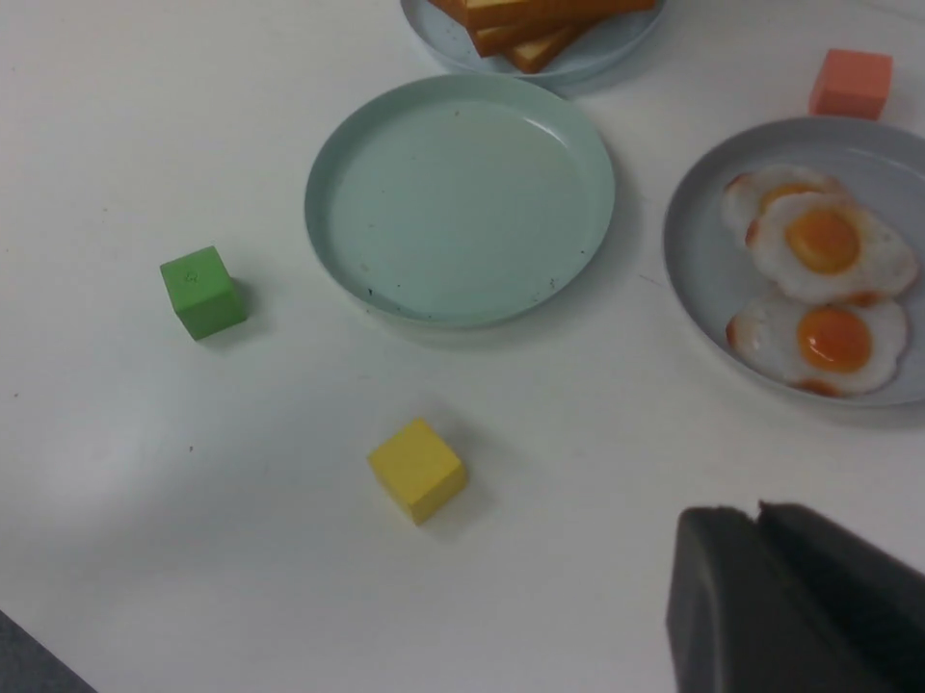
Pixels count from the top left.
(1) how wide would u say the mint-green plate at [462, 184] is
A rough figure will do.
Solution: I'd put it at 187 mm.
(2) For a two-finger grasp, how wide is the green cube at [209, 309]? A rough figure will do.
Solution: I'd estimate 37 mm.
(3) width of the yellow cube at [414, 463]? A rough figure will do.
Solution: Close to 37 mm.
